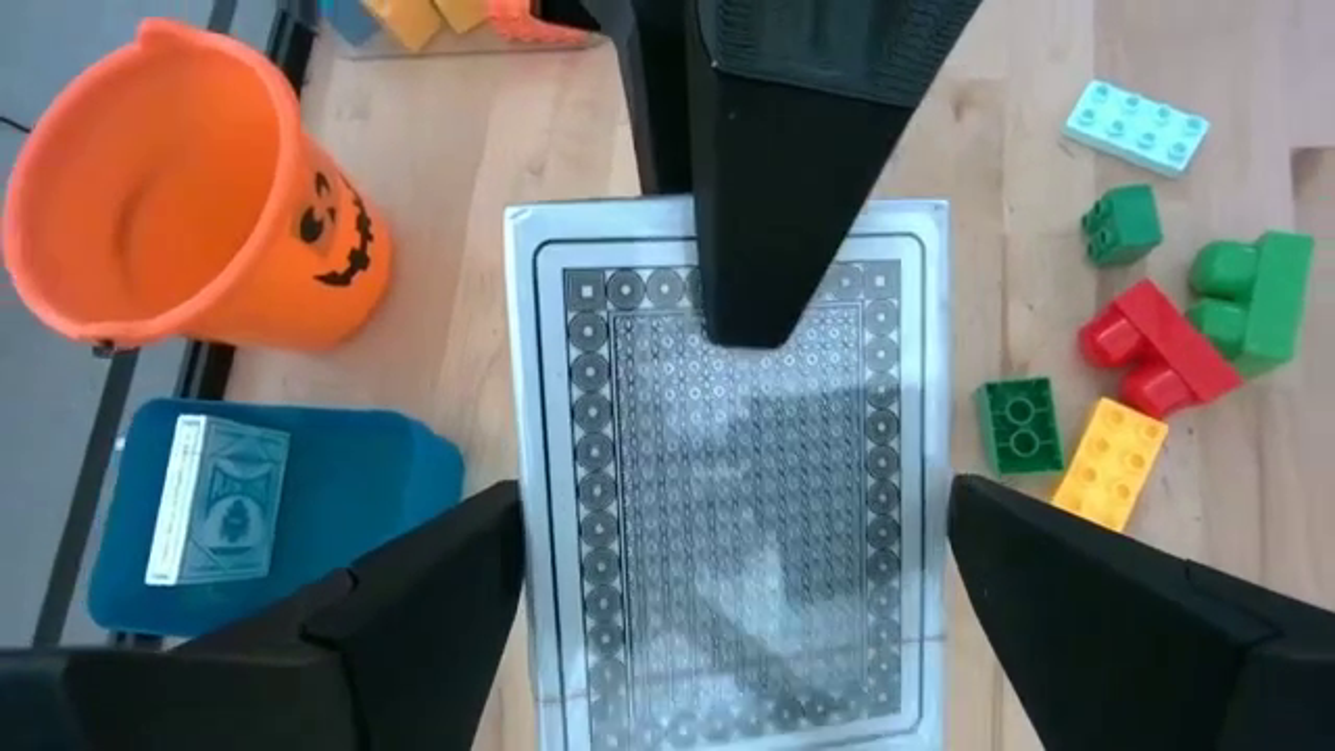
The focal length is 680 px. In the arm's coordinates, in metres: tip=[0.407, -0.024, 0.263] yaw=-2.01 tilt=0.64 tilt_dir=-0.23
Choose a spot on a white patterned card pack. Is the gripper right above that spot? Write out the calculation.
White patterned card pack: pixel (731, 501)
Spot straight below the gripper: (735, 499)
Gap right in the picture ≈ 0.000 m
Gap up in the picture ≈ -0.001 m
Picture right, in the arm's axes = (cos(yaw), sin(yaw)) = (cos(-2.01), sin(-2.01)) = (-0.425, -0.905)
Picture up, in the arm's axes = (-sin(yaw), cos(yaw)) = (0.905, -0.425)
Move = gap right * picture right + gap up * picture up = 0.000 * (-0.425, -0.905) + (-0.001) * (0.905, -0.425) = (-0.001, 0.000) m
Target = tip + move = (0.407, -0.024) + (-0.001, 0.000) = (0.406, -0.024) m
Distance to move = sqrt((-0.001)^2 + 0.000^2) = 0.001 m
Lined up (within 0.02 m)? 0.001 < 0.02, so yes
